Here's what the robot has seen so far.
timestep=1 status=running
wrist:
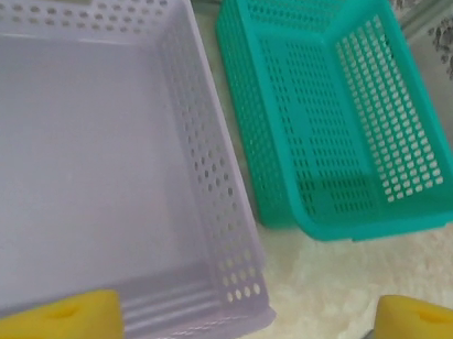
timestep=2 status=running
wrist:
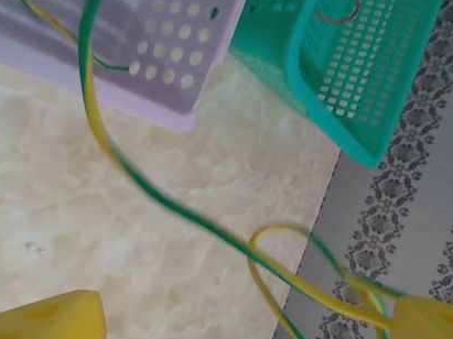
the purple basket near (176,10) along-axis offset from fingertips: 8.4 inches.
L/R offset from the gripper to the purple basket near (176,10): Left by 1.8 inches.
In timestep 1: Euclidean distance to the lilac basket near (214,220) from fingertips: 12.8 inches.
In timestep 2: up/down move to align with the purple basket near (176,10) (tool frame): Up by 1.4 inches.
